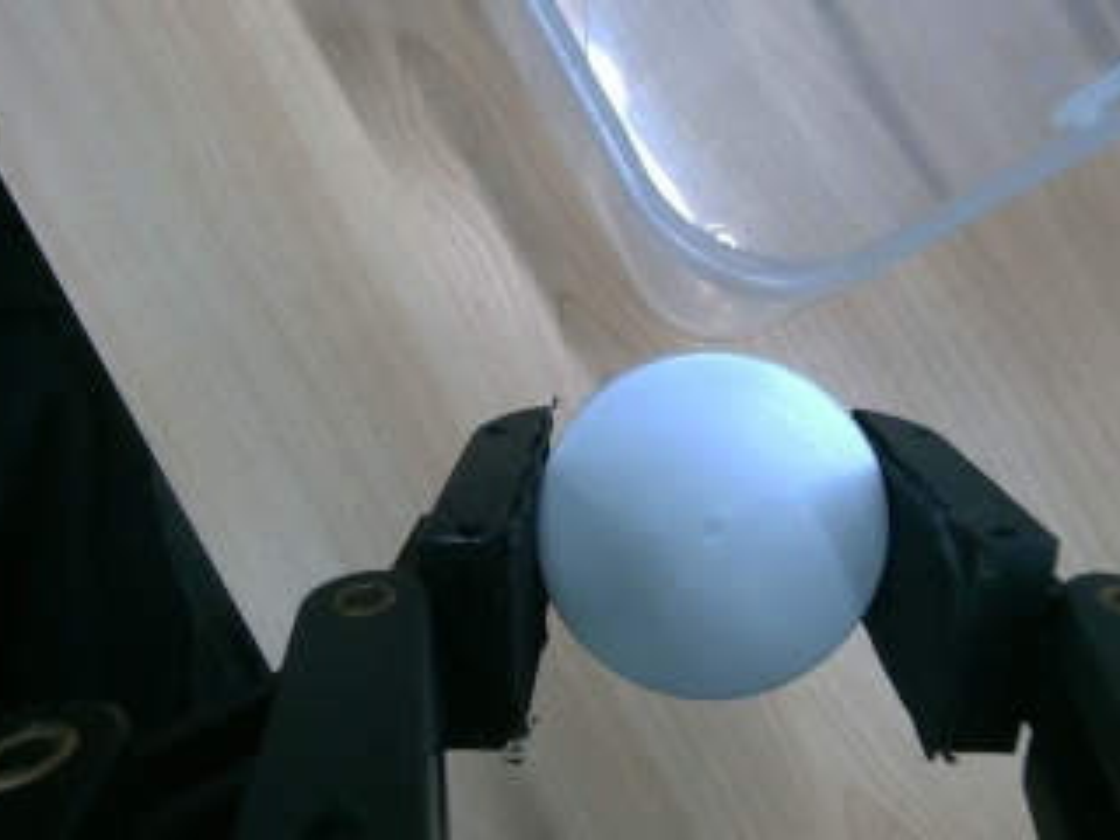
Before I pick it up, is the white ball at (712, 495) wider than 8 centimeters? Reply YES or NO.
NO.
